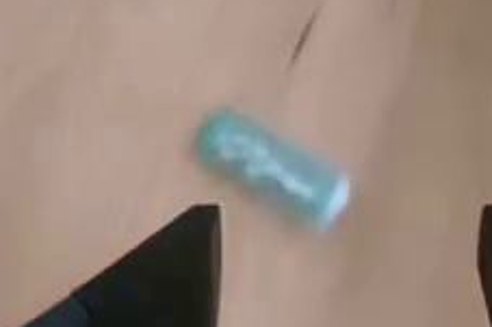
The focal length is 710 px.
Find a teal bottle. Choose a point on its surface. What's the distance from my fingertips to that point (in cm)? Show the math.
Where the fingertips would meet: pixel (343, 255), depth ≈ 10.9 cm
Teal bottle: pixel (272, 169), depth ≈ 29.3 cm
Ahead = object depth − fingertip depth = 29.3 − 10.9 = 18.4 cm
Right of the fingertips ≈ -1.2 cm
Down from the fingertips ≈ -0.4 cm
Straight-line distance = √(ahead² + right² + down²) = √(18.4² + (-1.2)² + (-0.4)²) = 18.4 cm
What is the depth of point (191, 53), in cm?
29.4
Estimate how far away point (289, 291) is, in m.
0.29
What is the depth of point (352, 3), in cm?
33.6
